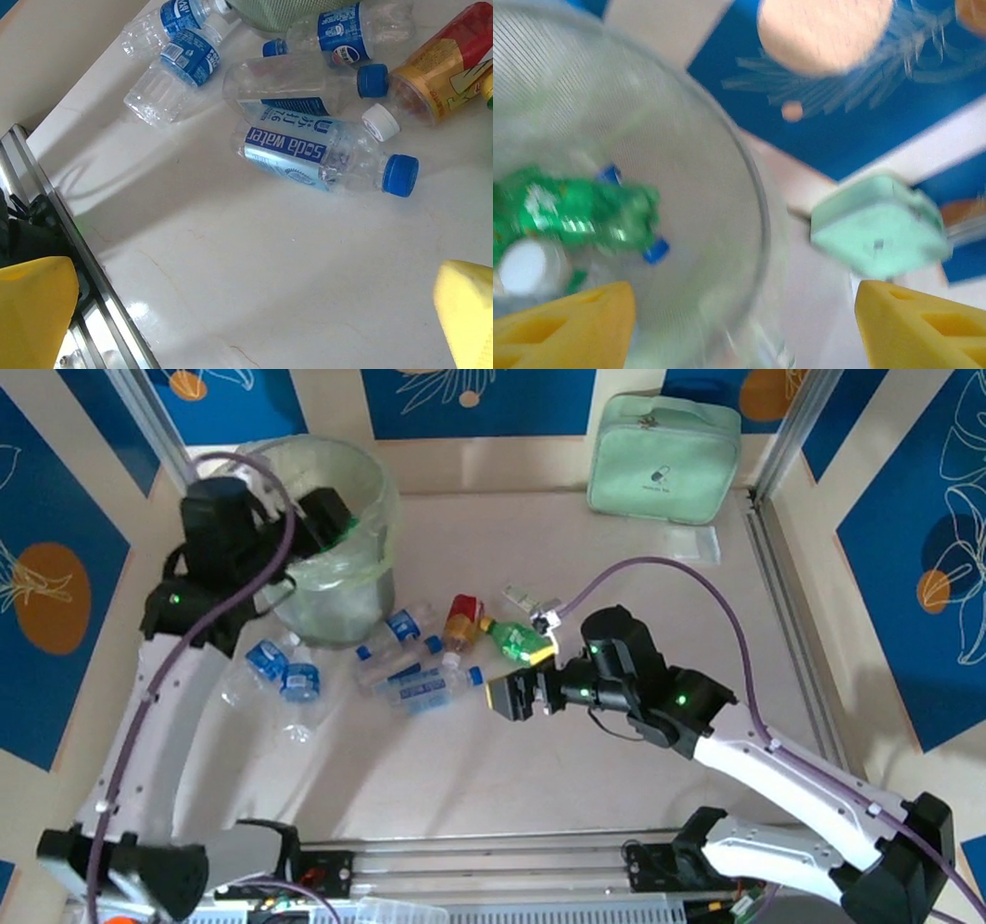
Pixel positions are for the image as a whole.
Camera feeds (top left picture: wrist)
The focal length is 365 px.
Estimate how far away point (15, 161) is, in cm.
59.7
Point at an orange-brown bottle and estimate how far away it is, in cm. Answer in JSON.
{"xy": [446, 58], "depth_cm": 28.1}
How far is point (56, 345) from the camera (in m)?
0.087
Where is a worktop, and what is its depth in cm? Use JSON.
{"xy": [233, 275], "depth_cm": 33.8}
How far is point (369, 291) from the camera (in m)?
0.282
